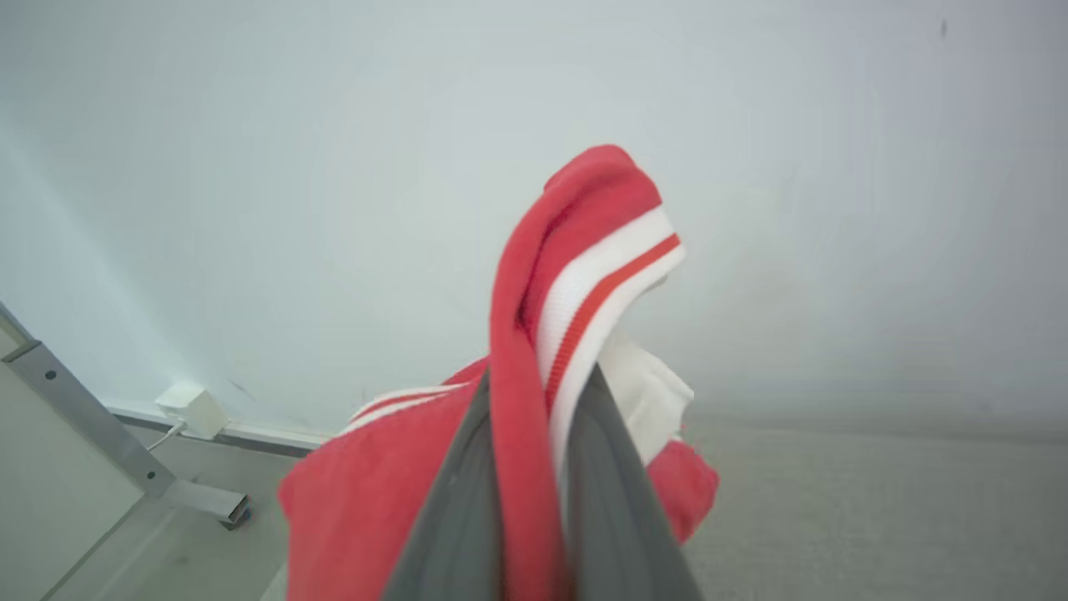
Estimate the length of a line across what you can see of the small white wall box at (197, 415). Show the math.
Physical size ≈ 11.5 cm
Edge pixels: (170, 388), (216, 434)
Apparent size = √((216 - 170)² + (434 - 388)²) = 65 px
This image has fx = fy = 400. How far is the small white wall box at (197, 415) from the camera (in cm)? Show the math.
Depth = focal length · physical size / apparent size = 400 · 11.5 / 65 = 70.8 cm
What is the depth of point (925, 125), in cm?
27.2
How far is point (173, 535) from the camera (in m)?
0.662
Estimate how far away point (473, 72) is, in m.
0.324
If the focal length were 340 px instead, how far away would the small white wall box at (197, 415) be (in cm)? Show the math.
Depth = focal length · physical size / apparent size = 340 · 11.5 / 65 = 60.2 cm
